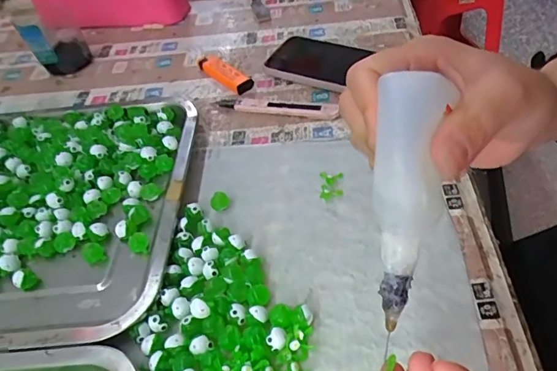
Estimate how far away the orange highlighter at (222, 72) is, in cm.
50.1
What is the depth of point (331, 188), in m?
0.380
